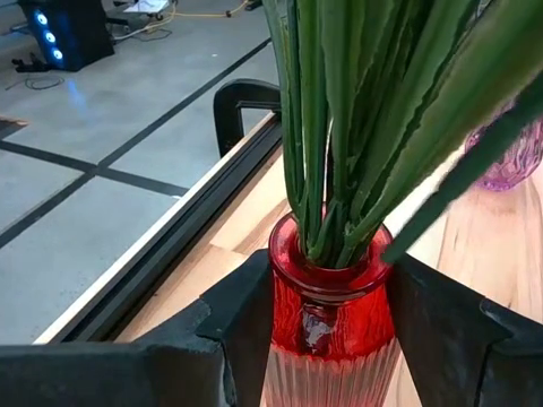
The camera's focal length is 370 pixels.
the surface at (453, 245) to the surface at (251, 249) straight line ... 15 cm.
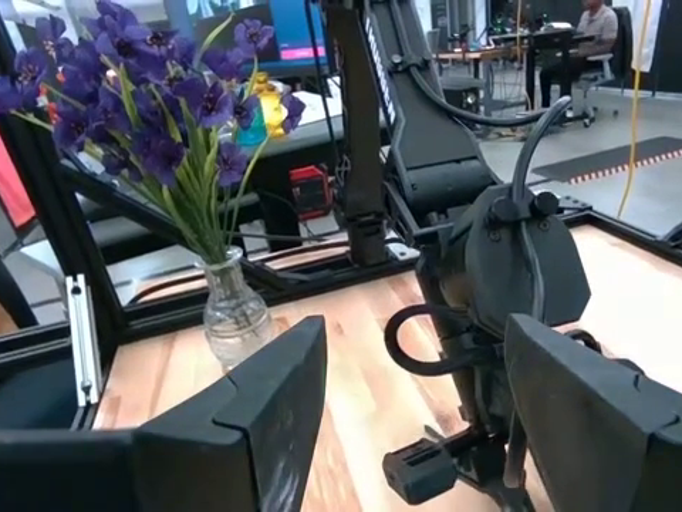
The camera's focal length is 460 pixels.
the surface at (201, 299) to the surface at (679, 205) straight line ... 308 cm.
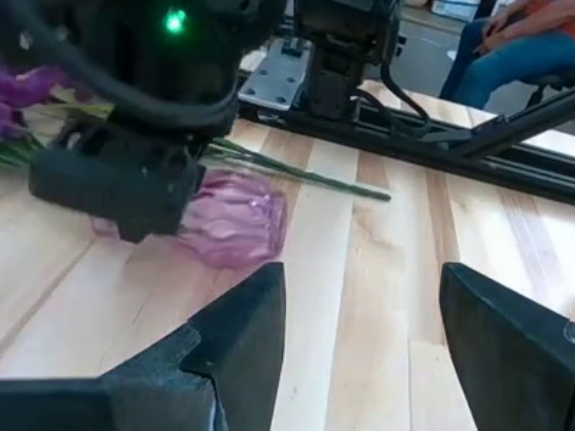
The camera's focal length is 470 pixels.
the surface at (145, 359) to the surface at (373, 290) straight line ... 25 cm.
